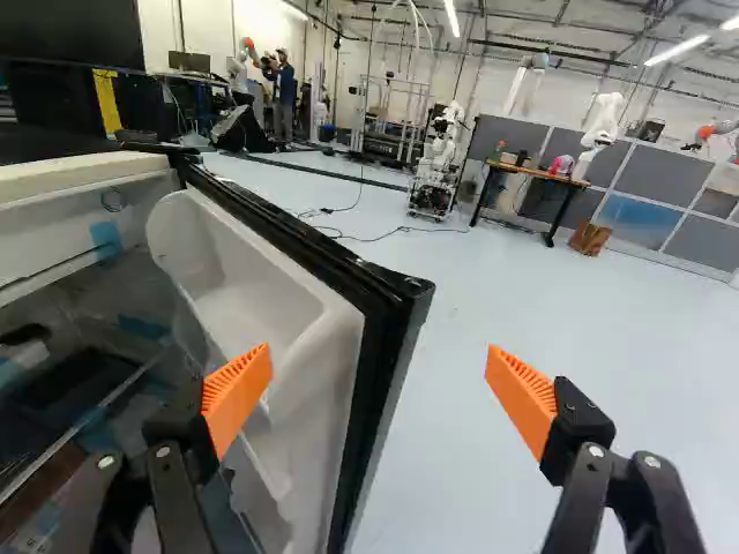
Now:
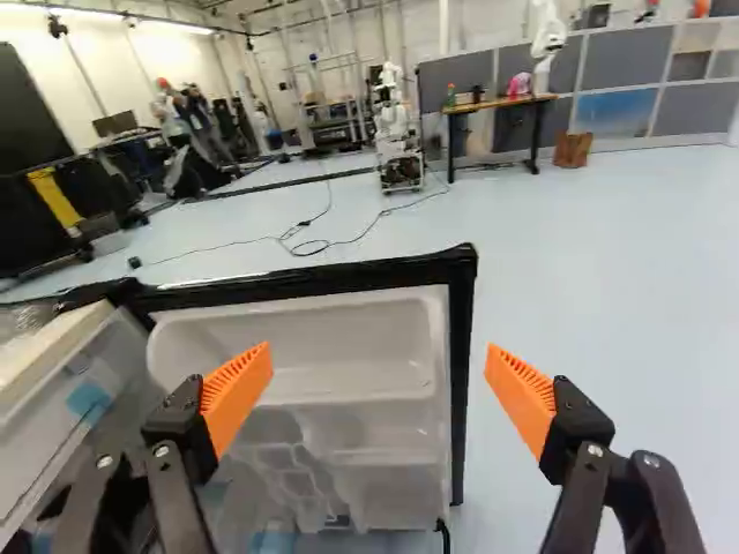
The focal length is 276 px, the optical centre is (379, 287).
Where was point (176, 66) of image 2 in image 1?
[264, 34]
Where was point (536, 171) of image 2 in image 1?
[551, 245]
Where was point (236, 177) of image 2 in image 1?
[279, 150]
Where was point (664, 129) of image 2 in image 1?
[675, 250]
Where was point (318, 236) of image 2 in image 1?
[335, 225]
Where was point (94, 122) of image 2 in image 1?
[170, 52]
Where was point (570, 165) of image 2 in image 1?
[583, 251]
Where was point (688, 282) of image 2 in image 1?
[654, 384]
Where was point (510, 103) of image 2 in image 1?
[548, 177]
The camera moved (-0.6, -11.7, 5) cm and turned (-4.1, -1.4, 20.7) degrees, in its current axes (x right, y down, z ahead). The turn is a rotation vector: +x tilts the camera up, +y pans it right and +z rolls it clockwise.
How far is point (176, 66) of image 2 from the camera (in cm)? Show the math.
Match in image 1: (264, 34)
Lens distortion: small
Without the rotation = (264, 34) rotated by (4.1, 1.4, -20.7) degrees = (175, 60)
Parallax in y = 60 - 66 = -6 px, too small to triangulate
Depth by eye ≈ 569.4 cm
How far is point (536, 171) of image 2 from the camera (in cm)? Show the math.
Match in image 1: (551, 245)
Lens distortion: small
Without the rotation = (551, 245) rotated by (4.1, 1.4, -20.7) degrees = (534, 162)
Parallax in y = 162 - 171 = -9 px, too small to triangulate
Depth by eye ≈ 299.8 cm
